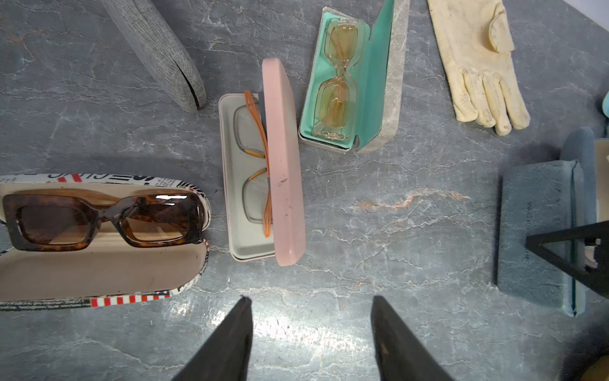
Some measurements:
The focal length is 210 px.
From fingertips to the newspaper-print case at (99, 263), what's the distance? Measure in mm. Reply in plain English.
Roughly 199 millimeters.

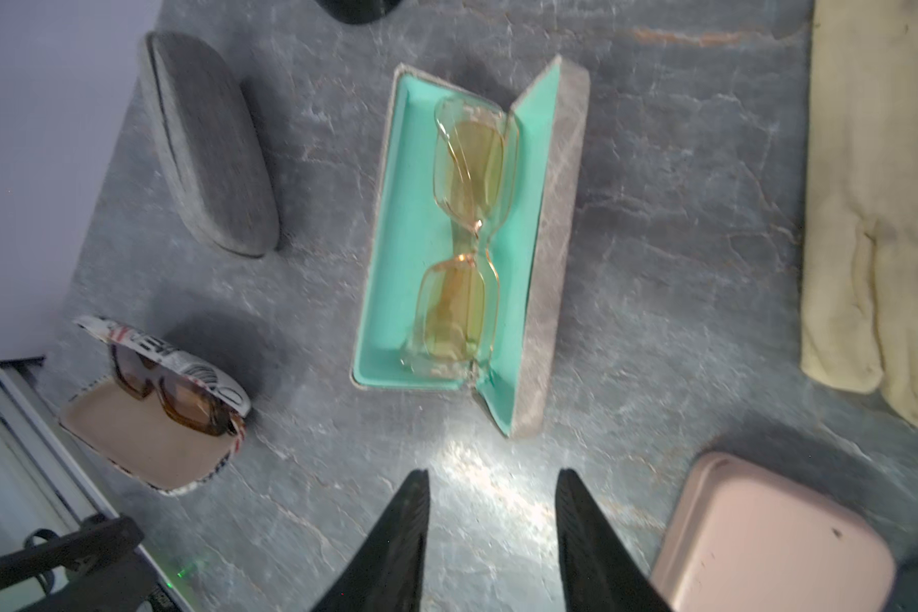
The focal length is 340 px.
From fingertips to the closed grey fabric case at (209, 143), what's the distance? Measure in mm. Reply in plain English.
Roughly 268 millimeters.

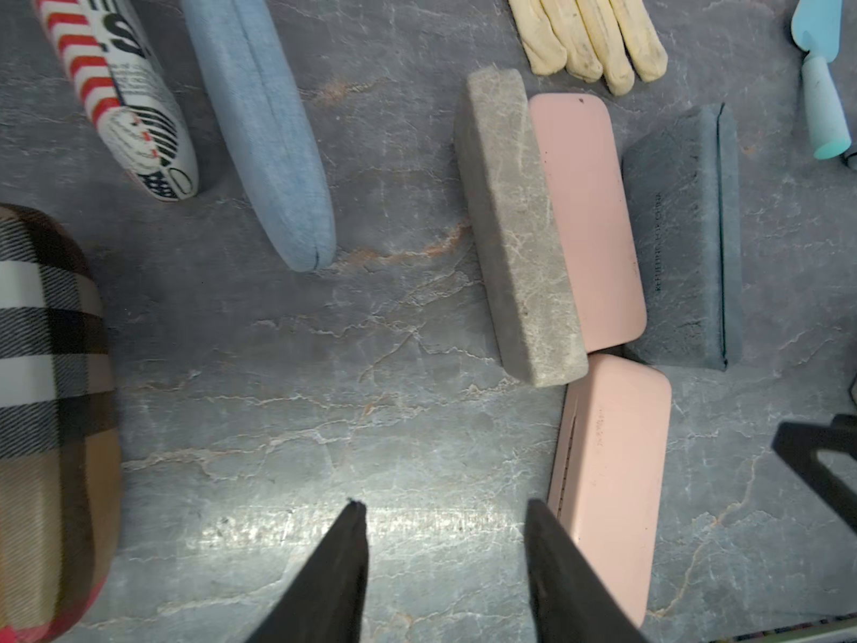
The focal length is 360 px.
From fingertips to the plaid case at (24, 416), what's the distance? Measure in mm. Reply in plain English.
Roughly 150 millimeters.

